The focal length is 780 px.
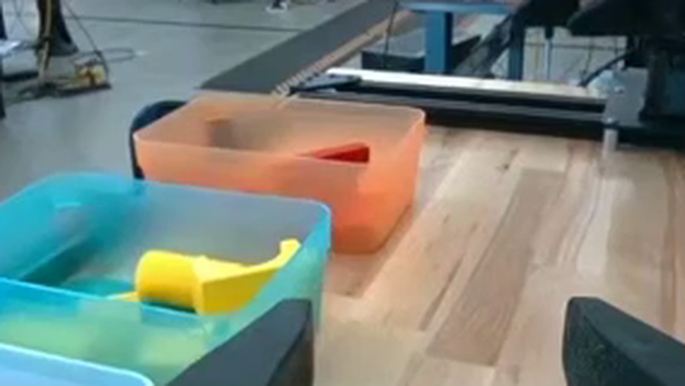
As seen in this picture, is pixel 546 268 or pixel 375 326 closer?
pixel 375 326

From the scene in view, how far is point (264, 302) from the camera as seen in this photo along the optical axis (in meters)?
0.344

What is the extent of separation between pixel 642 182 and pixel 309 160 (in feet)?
0.927

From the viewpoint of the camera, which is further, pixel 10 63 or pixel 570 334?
pixel 10 63

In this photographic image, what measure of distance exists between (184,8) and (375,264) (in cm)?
491.1

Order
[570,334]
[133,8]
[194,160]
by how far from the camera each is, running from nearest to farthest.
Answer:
[570,334] < [194,160] < [133,8]

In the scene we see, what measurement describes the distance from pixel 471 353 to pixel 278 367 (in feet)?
1.092

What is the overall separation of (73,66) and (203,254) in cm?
384.2

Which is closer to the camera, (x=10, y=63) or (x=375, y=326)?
(x=375, y=326)

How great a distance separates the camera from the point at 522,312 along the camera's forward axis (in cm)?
43.6

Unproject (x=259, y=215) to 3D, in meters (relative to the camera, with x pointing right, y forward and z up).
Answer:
(-0.047, 0.446, -0.013)

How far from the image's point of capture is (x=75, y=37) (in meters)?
4.966

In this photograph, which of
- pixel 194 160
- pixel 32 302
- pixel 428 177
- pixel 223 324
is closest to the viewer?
pixel 223 324

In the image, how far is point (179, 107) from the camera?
2.009 ft

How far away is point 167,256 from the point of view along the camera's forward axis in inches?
16.29

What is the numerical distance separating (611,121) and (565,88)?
0.128 metres

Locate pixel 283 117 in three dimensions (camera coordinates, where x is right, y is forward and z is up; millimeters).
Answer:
(-47, 634, 61)

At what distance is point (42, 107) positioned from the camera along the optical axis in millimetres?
3751

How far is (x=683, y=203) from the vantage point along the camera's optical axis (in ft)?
1.861

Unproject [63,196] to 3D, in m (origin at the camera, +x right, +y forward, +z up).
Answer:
(-0.166, 0.476, -0.002)

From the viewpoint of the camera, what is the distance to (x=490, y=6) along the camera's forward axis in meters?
1.639

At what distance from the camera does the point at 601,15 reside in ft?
1.785

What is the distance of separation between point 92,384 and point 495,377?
191 millimetres
